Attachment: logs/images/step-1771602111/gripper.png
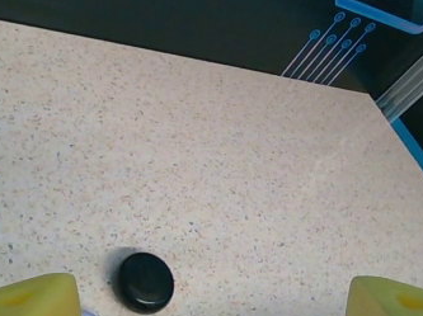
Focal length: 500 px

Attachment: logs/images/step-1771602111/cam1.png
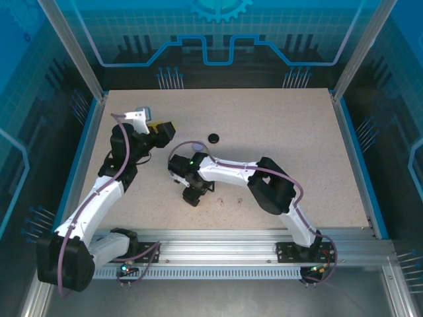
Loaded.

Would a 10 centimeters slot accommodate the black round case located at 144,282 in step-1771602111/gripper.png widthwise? yes
